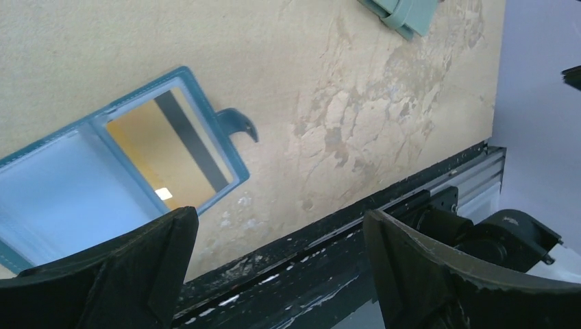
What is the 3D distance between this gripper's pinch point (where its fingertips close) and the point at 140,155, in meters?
0.115

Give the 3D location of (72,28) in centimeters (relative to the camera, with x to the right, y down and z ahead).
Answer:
(-13.2, -8.2, 17.4)

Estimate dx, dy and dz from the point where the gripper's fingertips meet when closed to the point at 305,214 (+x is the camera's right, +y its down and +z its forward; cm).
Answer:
(1.9, 2.8, 16.7)

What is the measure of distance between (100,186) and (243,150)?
0.109 meters

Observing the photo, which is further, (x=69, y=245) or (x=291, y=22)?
(x=291, y=22)

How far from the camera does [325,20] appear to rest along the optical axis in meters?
0.280

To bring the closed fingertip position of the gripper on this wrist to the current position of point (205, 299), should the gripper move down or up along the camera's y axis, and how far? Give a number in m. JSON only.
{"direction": "down", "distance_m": 0.096}

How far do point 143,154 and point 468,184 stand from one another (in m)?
0.537

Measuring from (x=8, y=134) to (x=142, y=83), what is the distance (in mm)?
78

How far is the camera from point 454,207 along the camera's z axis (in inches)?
19.23

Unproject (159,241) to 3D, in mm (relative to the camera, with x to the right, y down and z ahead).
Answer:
(-49, 28, 107)

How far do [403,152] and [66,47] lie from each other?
1.200 feet

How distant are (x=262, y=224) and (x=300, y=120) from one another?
0.350 ft

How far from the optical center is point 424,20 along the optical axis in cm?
33.6

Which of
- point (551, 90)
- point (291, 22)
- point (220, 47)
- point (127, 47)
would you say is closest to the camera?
point (127, 47)

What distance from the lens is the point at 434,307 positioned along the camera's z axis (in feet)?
0.251

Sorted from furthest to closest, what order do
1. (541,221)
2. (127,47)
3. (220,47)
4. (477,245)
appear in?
1. (541,221)
2. (477,245)
3. (220,47)
4. (127,47)

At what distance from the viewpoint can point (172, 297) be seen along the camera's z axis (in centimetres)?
11.9

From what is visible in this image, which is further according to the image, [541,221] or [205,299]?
[541,221]

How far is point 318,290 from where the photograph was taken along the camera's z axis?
34.4cm

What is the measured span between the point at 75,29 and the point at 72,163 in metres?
0.080

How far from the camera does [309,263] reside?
329 millimetres

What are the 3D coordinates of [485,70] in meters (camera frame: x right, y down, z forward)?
(0.319, -0.160, 0.489)

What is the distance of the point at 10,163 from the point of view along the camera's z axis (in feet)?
0.526

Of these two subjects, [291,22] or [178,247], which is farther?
[291,22]

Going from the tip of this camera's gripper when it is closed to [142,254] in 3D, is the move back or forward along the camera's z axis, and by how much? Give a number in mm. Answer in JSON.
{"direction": "back", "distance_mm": 53}

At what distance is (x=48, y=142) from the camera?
16.9 centimetres
